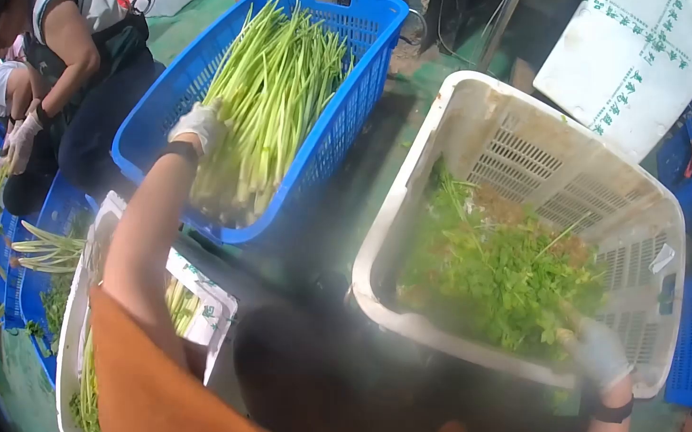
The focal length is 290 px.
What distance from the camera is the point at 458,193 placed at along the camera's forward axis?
751 mm

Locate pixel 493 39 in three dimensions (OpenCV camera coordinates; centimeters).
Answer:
(37.9, -48.5, 60.8)

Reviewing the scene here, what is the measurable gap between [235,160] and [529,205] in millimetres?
730

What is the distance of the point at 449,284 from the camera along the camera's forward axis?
2.101ft

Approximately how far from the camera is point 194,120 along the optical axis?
0.356m

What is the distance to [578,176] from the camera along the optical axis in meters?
0.515

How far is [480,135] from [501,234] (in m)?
0.267

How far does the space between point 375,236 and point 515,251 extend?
51.2 centimetres

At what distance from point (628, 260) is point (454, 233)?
0.515 m

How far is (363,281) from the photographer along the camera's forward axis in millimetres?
362

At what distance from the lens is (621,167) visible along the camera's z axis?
396 millimetres

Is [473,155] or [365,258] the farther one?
[473,155]

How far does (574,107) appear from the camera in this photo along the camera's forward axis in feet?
1.792

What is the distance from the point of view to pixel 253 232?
36.7cm

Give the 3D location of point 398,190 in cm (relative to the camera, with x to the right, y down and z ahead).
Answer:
(7.2, -3.6, 39.6)

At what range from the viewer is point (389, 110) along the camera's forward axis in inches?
34.64

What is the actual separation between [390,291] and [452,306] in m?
0.152

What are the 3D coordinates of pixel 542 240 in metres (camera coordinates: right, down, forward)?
(0.525, 0.072, 0.658)

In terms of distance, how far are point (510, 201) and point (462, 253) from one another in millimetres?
205
